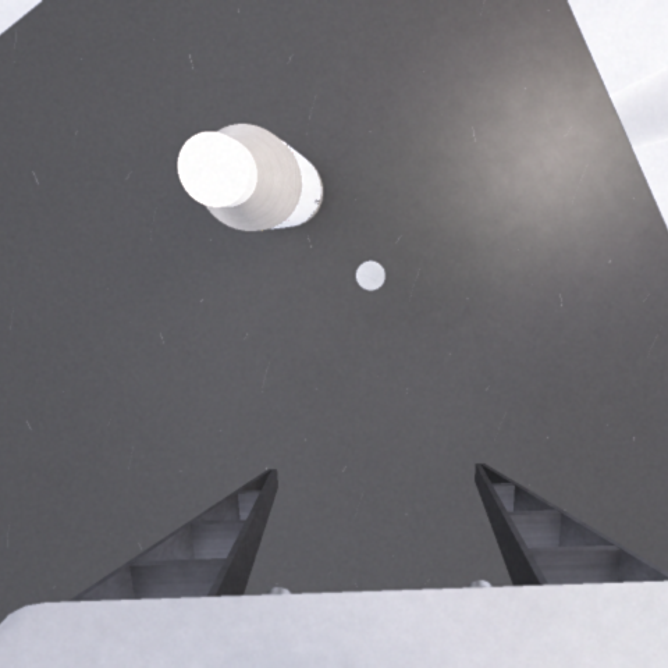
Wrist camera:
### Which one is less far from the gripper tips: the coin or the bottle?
Go with the bottle.

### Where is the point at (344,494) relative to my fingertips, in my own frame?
The point at (344,494) is 2.8 cm to the left, 16.1 cm down and 24.5 cm forward.

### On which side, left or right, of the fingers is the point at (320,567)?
For the point at (320,567), it's left.

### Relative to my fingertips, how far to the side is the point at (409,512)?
I'd say 3.4 cm to the right.

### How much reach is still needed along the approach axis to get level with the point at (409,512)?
Estimated 24.5 cm.

